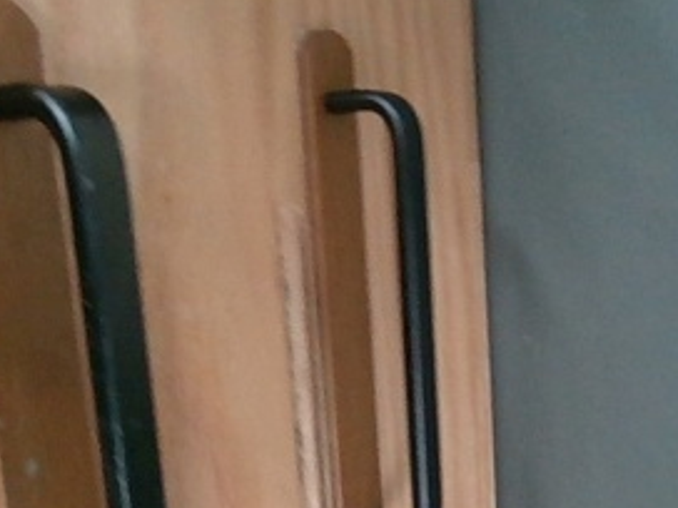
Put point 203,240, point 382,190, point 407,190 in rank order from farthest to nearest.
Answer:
point 382,190 → point 407,190 → point 203,240

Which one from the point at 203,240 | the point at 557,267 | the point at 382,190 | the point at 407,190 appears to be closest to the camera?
the point at 203,240

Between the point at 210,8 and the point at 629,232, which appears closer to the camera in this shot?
the point at 210,8

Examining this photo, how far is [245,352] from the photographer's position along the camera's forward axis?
0.988 feet

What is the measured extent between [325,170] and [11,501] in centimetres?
16.9

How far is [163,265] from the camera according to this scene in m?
0.270

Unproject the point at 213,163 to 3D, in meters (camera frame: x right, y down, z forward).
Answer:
(-0.037, -0.026, 0.291)

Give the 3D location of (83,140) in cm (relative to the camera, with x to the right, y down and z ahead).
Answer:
(-5.4, -2.4, 20.8)

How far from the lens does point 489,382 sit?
46.6cm

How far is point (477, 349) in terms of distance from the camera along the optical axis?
0.454 metres

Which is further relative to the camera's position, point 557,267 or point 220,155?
point 557,267

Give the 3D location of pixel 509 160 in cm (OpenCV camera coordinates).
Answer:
(7.9, -4.2, 45.5)

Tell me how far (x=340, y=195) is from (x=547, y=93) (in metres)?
0.140

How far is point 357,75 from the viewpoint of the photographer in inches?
14.38

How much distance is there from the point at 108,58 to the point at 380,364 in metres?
0.163

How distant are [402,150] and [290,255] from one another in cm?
5.4

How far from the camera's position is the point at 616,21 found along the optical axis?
421 mm

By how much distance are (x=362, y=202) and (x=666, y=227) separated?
0.144 meters

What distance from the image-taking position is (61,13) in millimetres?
243

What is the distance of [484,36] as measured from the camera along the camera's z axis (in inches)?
17.89

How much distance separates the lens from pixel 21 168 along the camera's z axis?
0.222 m

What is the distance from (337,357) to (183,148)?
0.103 metres
